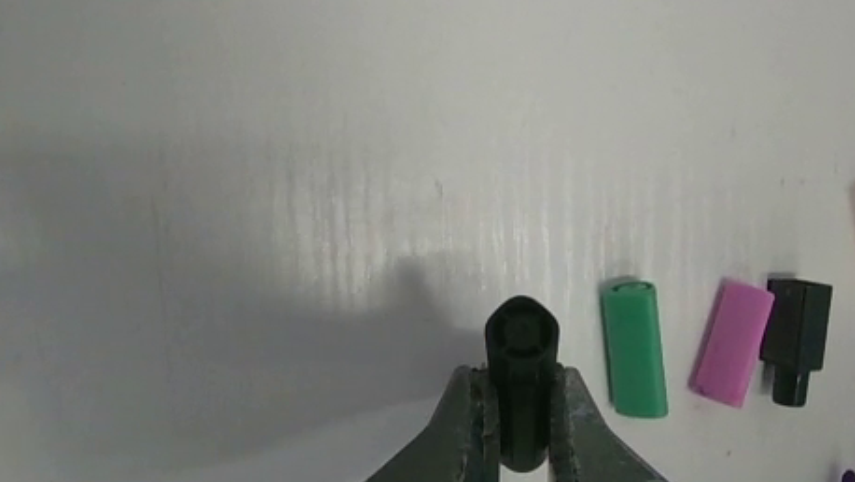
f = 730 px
Would a 1in slot accommodate the pink cap at column 728, row 355 widthwise?
Answer: yes
Please estimate the real-world length of the pink cap at column 728, row 355, taking its longest visible dimension. Report lengths in inches. Round it.
Answer: about 1in
